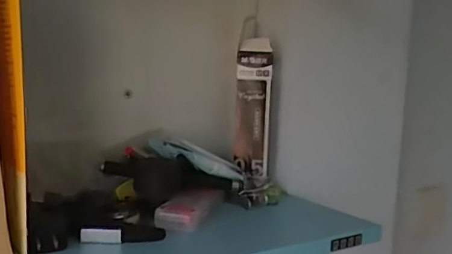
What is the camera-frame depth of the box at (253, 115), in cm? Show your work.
Edge pixels: (258, 37), (254, 176)
Actual span across the view ≈ 18.5 cm
Span in pixels = √((258 − 254)² + (176 − 37)²) = 139 px
Focal length ≈ 480 px
Distance = focal length × actual span / span in pixels = 480 × 18.5 / 139 = 63.9 cm
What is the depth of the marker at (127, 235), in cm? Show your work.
Edge pixels: (79, 236), (165, 231)
Actual span across the view ≈ 7.6 cm
Span in pixels = √((165 − 79)² + (236 − 231)²) = 86 px
Distance = focal length × actual span / span in pixels = 480 × 7.6 / 86 = 42.4 cm
